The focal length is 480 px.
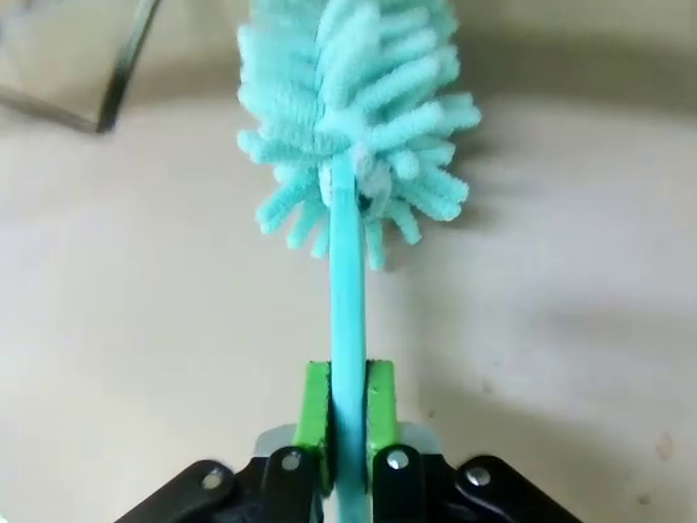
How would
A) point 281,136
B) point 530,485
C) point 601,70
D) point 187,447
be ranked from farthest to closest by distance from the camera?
point 187,447
point 601,70
point 281,136
point 530,485

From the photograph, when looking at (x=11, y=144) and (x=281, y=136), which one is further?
(x=11, y=144)

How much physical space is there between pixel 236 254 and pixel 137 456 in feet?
0.482

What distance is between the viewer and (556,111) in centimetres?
18.2

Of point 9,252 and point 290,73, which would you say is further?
point 9,252

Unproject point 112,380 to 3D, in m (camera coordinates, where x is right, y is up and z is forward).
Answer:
(-0.154, -0.077, 0.278)

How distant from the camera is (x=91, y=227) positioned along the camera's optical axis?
1.006 ft

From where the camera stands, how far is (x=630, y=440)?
153mm

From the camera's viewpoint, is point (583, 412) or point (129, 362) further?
point (129, 362)

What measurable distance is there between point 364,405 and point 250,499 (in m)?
0.046

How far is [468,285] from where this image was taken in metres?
0.190

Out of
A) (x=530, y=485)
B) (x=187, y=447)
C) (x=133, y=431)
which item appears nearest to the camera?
(x=530, y=485)

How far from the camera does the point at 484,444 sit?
178mm

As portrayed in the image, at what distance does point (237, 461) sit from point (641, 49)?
279mm

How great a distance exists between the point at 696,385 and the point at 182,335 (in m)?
0.253

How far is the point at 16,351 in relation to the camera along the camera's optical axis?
34.5cm

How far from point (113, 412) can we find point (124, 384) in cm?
2.4

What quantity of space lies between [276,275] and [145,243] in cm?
10.3

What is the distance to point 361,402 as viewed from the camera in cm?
12.8

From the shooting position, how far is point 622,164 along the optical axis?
0.168 m

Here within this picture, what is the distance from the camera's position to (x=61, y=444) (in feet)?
0.988

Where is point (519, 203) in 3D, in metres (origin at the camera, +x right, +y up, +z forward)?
(0.070, 0.024, 0.185)

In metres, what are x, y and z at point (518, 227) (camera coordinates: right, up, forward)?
(0.069, 0.014, 0.184)
